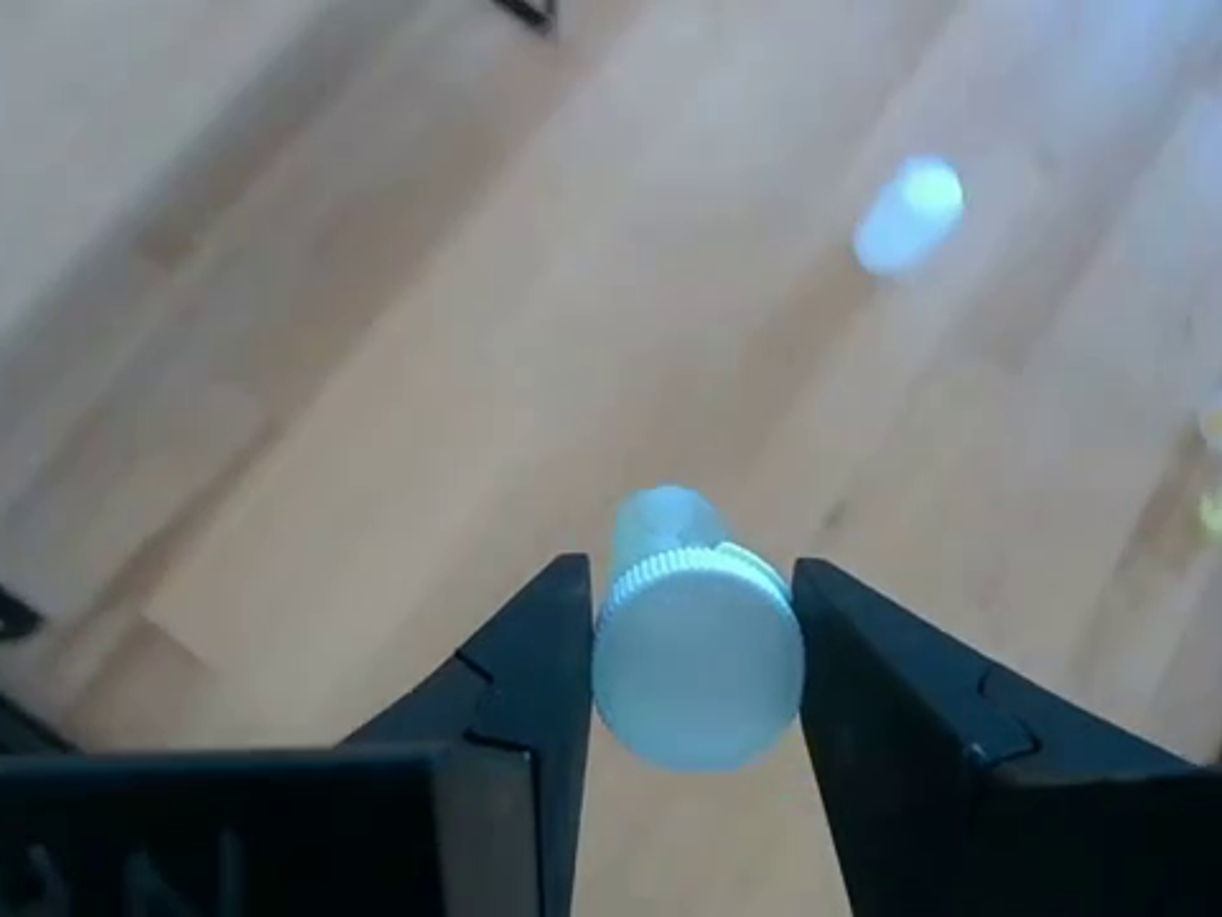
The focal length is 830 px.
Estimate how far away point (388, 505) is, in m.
0.394
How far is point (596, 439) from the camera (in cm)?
41.2
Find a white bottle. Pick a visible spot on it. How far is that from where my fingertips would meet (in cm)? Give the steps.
Where the fingertips would meet: at (700, 611), depth ≈ 11.0 cm
White bottle: at (917, 205), depth ≈ 38.5 cm
Ahead = object depth - fingertip depth = 38.5 - 11.0 = 27.5 cm
Right of the fingertips ≈ 12.8 cm
Down from the fingertips ≈ -14.2 cm
Distance = √(ahead² + right² + down²) = √(27.5² + 12.8² + (-14.2)²) = 33.5 cm
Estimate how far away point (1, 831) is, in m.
0.037
